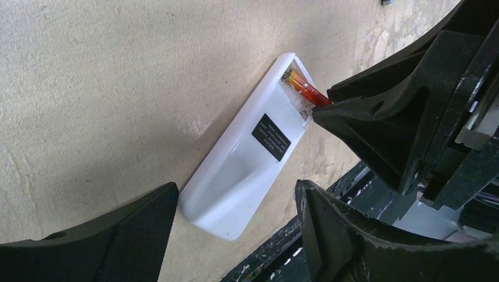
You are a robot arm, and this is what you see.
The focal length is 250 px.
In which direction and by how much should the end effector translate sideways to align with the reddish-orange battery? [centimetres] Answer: right by 3.5 cm
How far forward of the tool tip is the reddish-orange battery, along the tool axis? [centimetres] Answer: 7.2 cm
